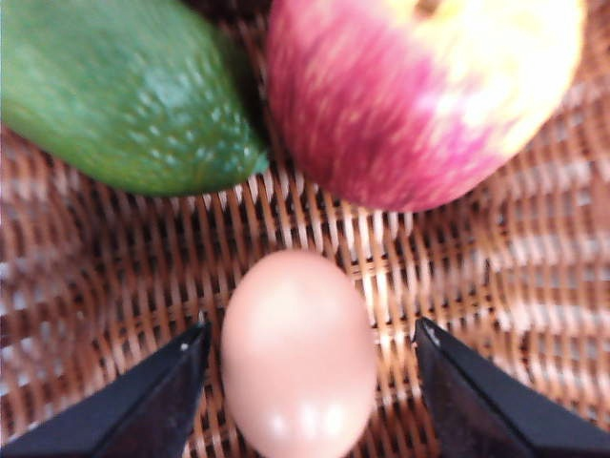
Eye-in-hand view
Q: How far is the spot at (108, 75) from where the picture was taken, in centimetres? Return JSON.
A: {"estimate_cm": 9}
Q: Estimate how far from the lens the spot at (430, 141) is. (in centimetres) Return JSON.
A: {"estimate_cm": 8}
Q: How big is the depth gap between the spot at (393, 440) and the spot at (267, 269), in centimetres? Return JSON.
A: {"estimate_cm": 3}
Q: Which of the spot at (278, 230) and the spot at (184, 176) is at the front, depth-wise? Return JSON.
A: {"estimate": "spot at (184, 176)"}
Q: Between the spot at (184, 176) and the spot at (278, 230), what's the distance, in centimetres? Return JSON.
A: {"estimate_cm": 5}
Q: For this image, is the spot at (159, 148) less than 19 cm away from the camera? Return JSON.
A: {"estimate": true}
